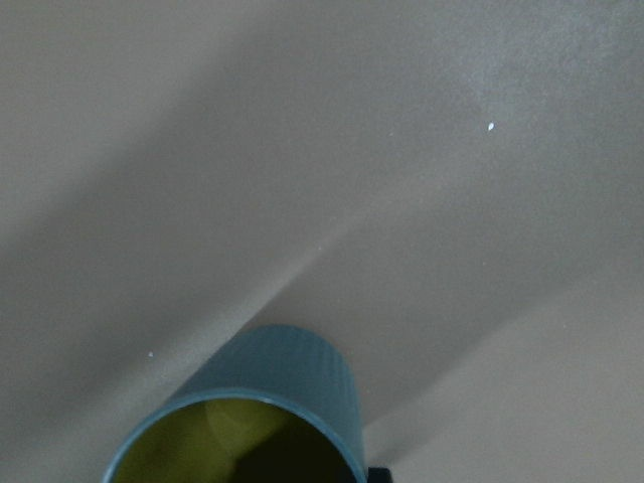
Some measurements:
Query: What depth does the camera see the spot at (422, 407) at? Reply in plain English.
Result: Around 22.8 cm.
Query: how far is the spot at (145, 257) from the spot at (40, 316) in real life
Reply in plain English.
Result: Estimated: 6.5 cm.
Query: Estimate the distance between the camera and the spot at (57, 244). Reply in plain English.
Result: Its depth is about 23.3 cm.
